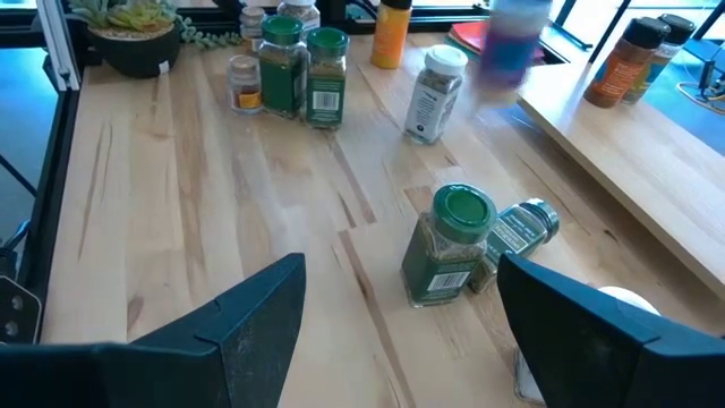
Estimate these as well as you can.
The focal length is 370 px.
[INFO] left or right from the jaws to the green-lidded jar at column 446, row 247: right
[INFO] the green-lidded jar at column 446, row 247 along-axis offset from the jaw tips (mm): 129
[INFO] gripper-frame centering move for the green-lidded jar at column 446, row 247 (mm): 42 right, 59 down
